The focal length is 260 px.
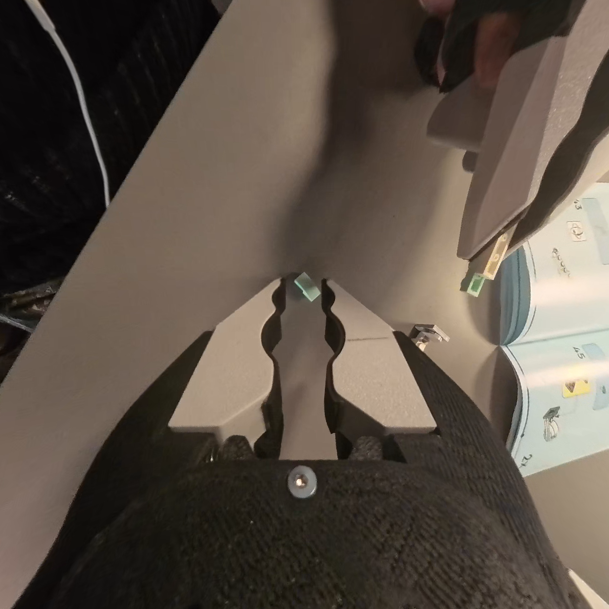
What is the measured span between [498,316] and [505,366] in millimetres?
43

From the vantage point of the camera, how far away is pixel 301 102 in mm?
150

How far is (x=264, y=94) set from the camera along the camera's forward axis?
0.474 feet

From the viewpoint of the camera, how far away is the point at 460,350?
194 mm

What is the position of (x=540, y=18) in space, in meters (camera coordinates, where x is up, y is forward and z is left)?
(0.082, 0.073, -0.068)

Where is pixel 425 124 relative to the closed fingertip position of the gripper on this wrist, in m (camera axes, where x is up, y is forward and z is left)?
(0.107, 0.017, -0.081)

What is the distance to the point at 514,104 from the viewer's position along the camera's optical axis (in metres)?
0.08

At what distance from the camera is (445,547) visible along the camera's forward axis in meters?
0.04

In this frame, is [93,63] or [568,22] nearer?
[568,22]

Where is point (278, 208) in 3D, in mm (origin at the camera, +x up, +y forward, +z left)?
(57, 152, 15)

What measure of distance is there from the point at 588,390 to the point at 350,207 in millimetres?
241

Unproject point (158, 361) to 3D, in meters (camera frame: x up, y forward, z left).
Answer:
(-0.032, 0.143, 0.082)

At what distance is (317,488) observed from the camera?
0.05 meters

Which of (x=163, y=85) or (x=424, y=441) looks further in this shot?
(x=163, y=85)

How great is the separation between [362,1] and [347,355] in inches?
8.29

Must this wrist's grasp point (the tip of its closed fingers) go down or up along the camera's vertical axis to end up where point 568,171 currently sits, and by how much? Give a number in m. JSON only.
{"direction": "up", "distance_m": 0.035}

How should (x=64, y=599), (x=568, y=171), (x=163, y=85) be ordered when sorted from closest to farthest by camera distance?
(x=64, y=599), (x=568, y=171), (x=163, y=85)

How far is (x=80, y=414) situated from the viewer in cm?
13.6

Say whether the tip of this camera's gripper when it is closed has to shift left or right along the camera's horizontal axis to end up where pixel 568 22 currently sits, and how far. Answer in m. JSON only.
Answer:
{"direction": "right", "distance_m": 0.071}

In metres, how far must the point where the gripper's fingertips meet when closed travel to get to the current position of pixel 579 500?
0.34

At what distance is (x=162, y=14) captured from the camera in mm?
149

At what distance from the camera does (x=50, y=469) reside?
5.29 inches

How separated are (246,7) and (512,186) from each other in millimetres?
166

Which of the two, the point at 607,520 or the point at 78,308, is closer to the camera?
the point at 78,308

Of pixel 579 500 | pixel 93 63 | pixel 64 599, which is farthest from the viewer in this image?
pixel 579 500

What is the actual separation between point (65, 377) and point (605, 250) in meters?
0.38

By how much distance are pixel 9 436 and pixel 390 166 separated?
0.854ft
